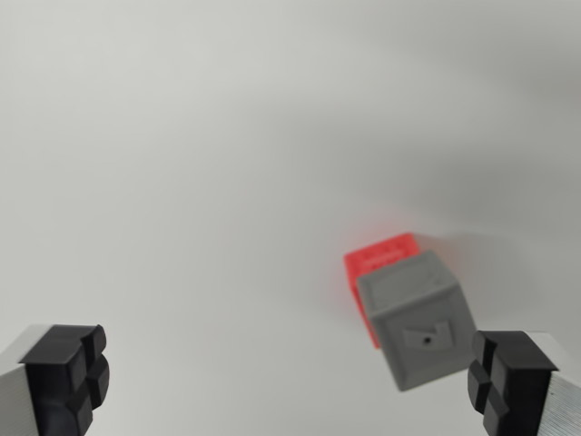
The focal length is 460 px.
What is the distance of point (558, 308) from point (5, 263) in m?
0.443

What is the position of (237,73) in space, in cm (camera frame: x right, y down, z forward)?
(-4.2, -10.1, 32.0)

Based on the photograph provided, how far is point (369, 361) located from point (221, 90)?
0.816 feet

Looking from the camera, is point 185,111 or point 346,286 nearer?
point 185,111

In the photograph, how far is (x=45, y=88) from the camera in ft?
1.069

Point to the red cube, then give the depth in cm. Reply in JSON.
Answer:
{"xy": [377, 259], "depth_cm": 33.5}

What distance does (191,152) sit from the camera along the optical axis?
338 mm

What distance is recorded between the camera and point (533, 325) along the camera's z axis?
0.377m

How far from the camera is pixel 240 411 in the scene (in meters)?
0.410

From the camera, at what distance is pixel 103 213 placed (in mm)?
354

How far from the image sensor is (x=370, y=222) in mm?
352

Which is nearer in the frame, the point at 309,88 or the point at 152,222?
the point at 309,88

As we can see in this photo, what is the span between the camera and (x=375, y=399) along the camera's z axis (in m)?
0.403

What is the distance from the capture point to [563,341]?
14.95 inches

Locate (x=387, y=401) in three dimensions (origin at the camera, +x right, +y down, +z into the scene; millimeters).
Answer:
(78, 159, 404)

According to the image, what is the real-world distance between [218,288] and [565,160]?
0.913ft

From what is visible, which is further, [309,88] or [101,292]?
[101,292]

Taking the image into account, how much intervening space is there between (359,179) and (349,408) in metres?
0.207

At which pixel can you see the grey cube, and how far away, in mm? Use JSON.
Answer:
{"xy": [416, 318], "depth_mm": 259}
